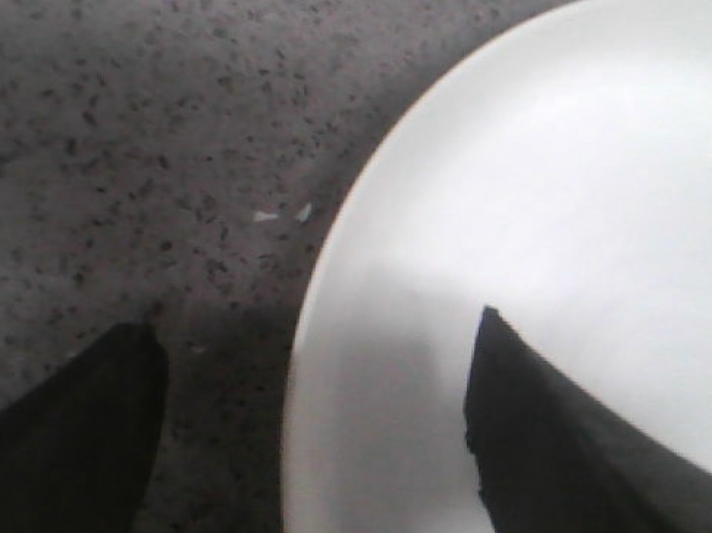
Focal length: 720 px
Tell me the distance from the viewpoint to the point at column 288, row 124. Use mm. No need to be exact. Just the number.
149

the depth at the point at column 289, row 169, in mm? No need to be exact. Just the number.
148

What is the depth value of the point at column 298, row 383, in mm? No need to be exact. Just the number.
129

